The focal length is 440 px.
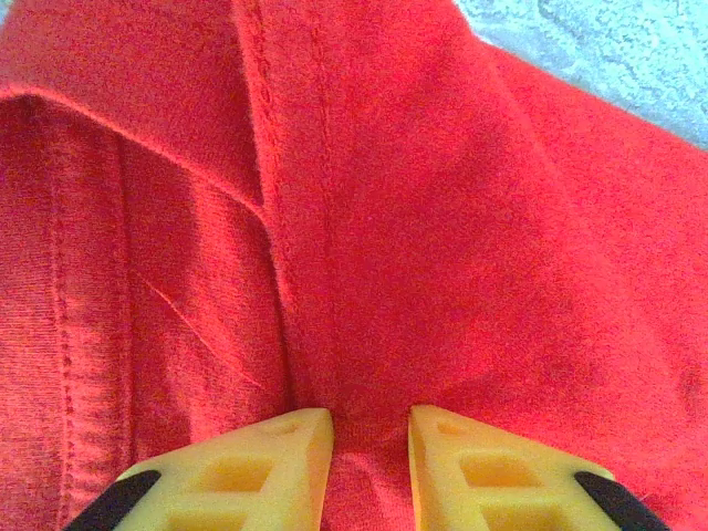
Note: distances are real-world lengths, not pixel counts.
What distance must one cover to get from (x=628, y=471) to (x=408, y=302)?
0.229 ft

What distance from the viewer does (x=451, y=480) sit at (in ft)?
0.20

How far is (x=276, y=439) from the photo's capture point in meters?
0.07

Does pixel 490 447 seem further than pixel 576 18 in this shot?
No

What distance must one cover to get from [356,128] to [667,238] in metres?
0.07

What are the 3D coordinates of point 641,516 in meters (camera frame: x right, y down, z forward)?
(0.035, 0.031, 0.053)

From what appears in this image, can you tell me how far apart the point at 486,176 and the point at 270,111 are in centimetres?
4.2

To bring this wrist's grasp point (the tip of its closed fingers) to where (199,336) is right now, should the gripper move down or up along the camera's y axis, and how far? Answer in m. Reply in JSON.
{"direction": "up", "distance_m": 0.021}

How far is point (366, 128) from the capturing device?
0.08m

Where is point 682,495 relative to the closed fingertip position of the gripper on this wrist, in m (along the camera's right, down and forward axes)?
(0.081, 0.023, 0.017)

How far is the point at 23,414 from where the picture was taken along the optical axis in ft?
0.28

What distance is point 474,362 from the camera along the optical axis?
0.09m

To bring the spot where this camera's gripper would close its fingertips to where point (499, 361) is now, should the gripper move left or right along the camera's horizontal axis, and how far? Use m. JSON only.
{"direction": "right", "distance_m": 0.028}

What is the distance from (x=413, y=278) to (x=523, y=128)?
36mm

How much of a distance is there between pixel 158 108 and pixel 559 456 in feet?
0.29

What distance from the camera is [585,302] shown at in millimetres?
89

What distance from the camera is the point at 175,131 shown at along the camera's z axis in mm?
76

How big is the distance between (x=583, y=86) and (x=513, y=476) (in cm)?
8.2

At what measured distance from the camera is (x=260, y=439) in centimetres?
7.3

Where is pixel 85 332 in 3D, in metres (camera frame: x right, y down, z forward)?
(-0.053, 0.013, 0.083)

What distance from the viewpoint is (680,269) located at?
0.10 metres

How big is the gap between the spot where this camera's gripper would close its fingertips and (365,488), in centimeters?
1.4

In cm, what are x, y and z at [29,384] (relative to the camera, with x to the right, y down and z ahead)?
(-6.4, 2.3, 8.3)

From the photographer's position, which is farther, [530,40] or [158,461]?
[530,40]
